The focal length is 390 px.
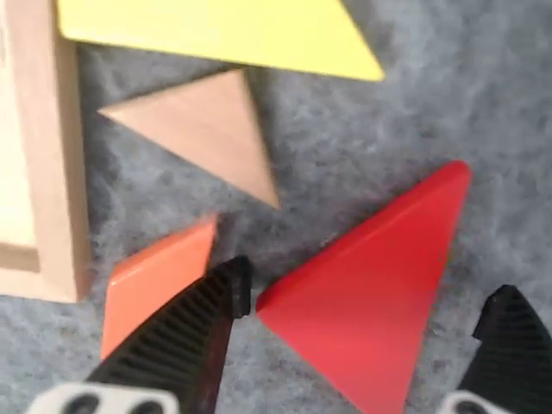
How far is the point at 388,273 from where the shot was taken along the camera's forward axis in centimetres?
10.2

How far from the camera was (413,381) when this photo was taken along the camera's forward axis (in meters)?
0.132

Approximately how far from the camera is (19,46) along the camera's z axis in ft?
0.264

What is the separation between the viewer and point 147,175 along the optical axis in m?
0.102

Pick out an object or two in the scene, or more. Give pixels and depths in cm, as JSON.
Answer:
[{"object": "red triangle", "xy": [379, 276], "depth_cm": 10.3}, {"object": "orange parallelogram", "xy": [151, 276], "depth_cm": 10.6}]

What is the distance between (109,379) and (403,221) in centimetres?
7.2

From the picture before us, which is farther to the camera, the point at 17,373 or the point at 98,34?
the point at 17,373

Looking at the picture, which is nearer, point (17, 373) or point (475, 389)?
point (475, 389)

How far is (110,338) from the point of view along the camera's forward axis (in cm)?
11.6

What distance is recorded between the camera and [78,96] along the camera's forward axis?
93 millimetres

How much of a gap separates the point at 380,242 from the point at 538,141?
4.5cm

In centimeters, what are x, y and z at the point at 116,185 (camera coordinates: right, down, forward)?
(-4.5, -0.6, 10.4)

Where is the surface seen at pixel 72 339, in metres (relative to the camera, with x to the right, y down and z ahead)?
(-0.070, 0.043, 0.128)

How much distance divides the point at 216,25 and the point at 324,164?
4.1 cm

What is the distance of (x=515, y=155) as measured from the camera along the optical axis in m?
0.097

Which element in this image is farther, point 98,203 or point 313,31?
point 98,203

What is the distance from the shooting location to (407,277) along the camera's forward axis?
0.338 ft

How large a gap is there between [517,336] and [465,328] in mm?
33
